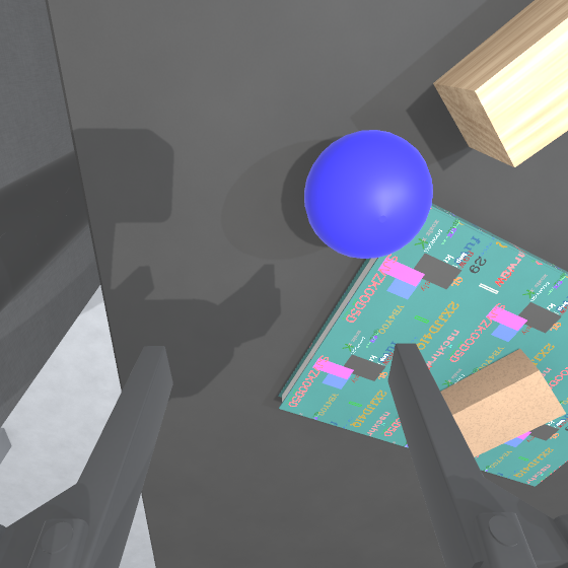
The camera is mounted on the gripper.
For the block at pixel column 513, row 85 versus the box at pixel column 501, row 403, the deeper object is the box.
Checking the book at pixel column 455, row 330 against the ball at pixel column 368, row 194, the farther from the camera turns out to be the book.
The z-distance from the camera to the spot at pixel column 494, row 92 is 14.9 cm.
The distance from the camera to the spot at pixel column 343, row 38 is 17.4 cm.
